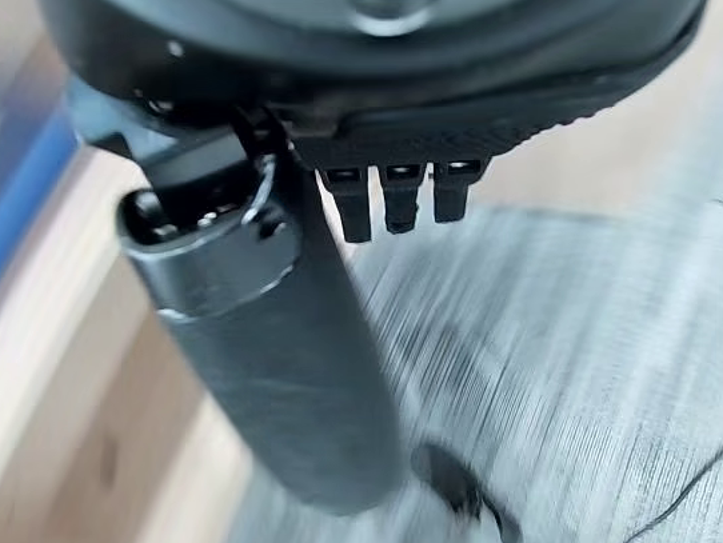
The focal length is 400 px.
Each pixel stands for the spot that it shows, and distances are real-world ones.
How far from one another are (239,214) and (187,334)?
2.8 centimetres

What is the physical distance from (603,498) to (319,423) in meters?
0.62

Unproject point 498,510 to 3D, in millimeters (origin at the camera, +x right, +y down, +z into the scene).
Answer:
(194, 340, 582)

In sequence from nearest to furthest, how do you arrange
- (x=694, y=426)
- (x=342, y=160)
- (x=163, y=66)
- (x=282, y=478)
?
(x=163, y=66), (x=342, y=160), (x=282, y=478), (x=694, y=426)

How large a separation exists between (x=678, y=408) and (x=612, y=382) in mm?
80

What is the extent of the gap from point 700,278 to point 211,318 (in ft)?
2.43

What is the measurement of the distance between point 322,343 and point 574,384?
62.4 cm

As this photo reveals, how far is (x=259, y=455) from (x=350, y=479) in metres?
0.03

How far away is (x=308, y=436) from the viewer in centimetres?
10.0

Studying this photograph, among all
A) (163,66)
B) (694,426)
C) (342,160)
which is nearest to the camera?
(163,66)

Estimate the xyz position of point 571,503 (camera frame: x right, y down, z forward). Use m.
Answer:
(0.286, 0.316, 0.557)

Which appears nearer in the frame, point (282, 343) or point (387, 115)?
point (387, 115)

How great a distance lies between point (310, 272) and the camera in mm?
84

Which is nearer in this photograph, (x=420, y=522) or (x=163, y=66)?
(x=163, y=66)

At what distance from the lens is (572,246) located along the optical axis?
2.204 feet

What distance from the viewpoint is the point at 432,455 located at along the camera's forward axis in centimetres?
61.8

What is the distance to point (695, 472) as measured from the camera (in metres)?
0.53

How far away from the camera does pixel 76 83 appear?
0.06 metres

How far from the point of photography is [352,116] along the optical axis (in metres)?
0.06

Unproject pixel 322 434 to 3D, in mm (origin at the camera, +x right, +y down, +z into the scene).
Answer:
(-10, 41, 101)

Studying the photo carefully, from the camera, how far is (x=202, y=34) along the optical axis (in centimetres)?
4.7

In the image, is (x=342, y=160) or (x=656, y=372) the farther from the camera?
(x=656, y=372)

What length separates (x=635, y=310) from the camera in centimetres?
61.4
